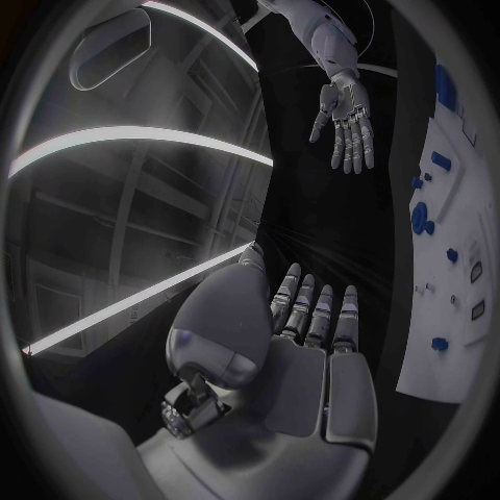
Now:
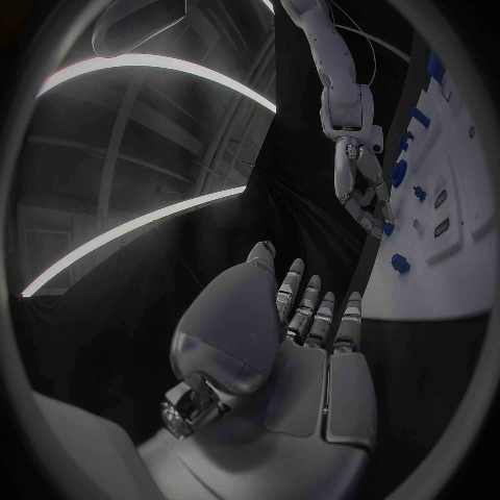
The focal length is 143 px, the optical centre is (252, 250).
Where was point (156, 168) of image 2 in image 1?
[165, 235]
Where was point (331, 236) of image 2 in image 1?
[348, 279]
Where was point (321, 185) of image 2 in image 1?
[329, 229]
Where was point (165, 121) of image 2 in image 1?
[169, 189]
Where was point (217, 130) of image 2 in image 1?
[219, 192]
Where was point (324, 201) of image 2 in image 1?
[334, 244]
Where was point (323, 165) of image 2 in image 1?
[327, 207]
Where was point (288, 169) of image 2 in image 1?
[293, 220]
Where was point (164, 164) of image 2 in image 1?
[171, 230]
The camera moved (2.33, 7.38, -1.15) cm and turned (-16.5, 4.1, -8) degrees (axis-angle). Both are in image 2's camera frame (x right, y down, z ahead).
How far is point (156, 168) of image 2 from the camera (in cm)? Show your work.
Same point in image 1: (165, 235)
Lens distortion: too large to triangulate
Depth ≈ 183.6 cm
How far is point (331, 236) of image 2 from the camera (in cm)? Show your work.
Same point in image 1: (348, 279)
Lens distortion: too large to triangulate
Depth ≈ 103.2 cm
